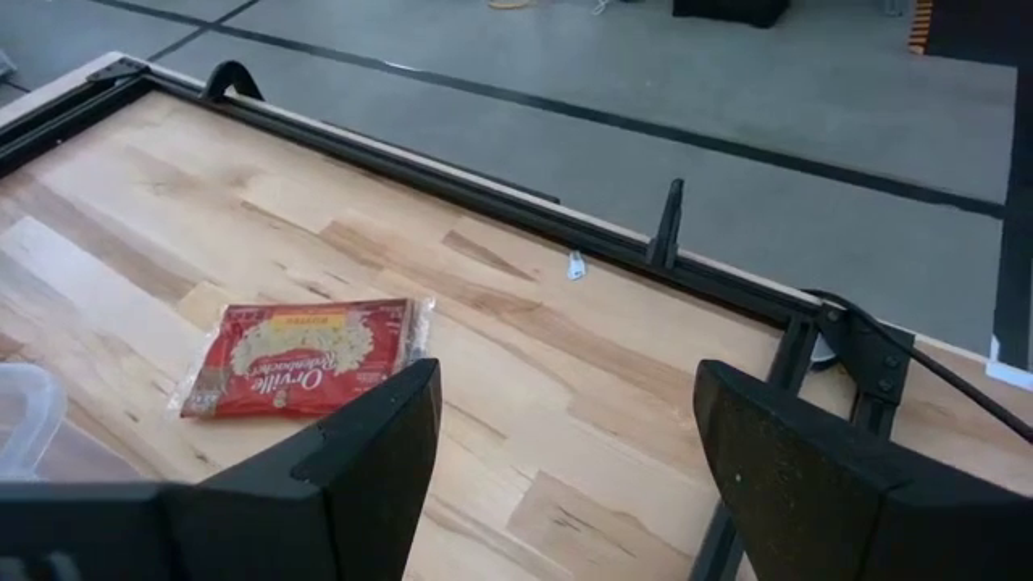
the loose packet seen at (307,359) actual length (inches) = 7.3
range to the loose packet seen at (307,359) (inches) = 16.3
